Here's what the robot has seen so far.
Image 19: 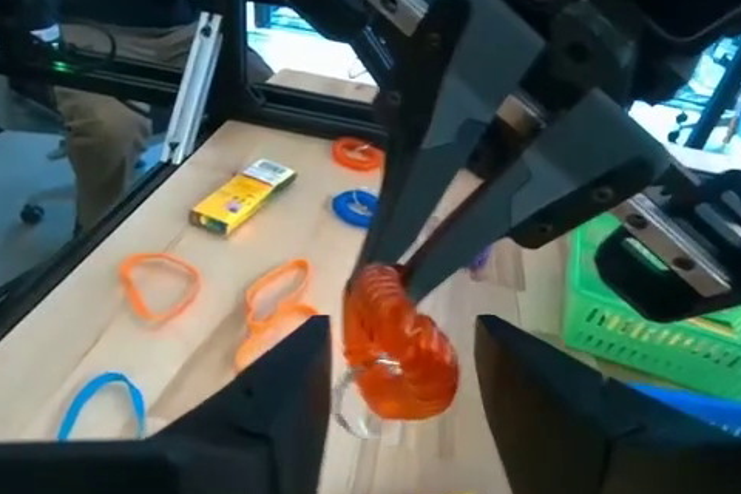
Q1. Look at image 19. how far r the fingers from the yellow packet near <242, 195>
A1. 33.1 cm

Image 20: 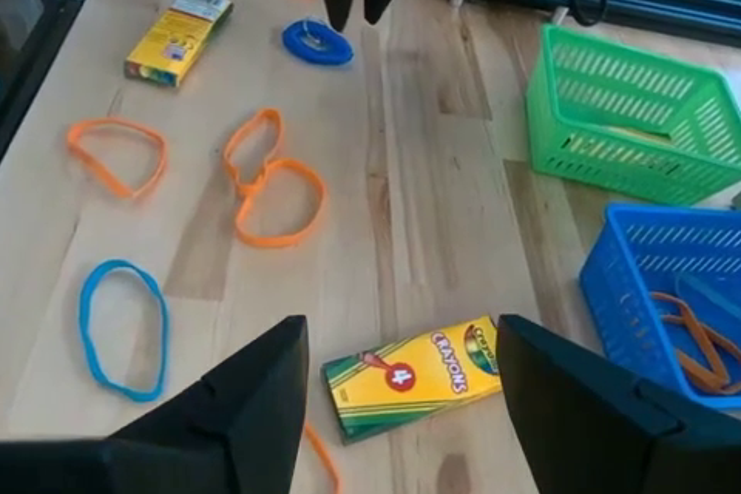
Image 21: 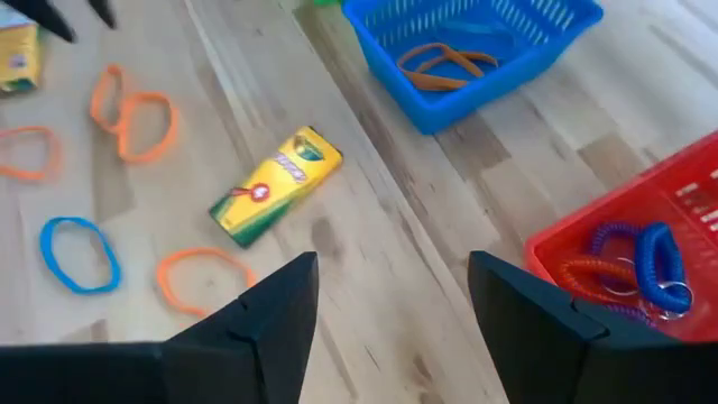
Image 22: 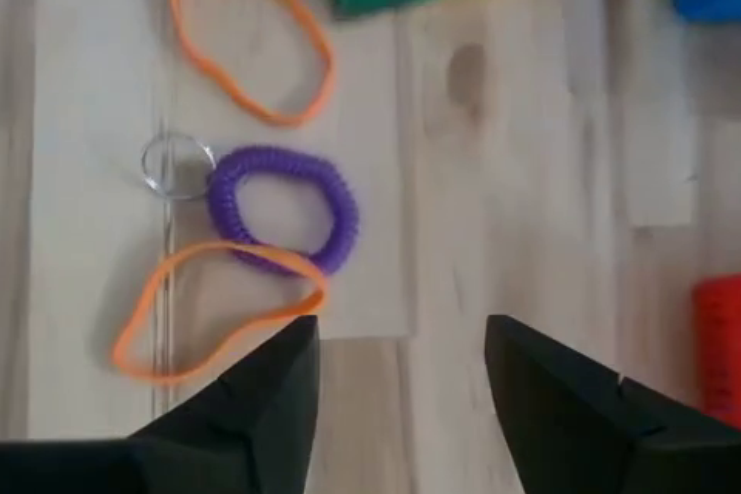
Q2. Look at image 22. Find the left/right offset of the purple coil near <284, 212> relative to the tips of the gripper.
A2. left 3.9 cm

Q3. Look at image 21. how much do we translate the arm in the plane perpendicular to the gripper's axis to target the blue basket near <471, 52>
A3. right 7.7 cm, up 6.6 cm

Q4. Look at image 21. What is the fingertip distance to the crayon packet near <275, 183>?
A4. 17.2 cm

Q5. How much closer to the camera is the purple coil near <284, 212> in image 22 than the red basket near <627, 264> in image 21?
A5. 5.4 cm

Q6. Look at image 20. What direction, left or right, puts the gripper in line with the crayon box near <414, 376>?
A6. right

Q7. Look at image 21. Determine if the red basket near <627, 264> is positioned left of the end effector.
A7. nope

